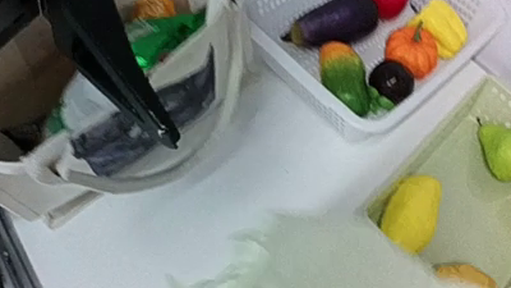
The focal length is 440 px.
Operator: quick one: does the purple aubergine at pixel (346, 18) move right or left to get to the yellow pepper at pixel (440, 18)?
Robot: right
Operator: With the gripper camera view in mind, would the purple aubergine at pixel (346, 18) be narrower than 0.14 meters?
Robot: yep
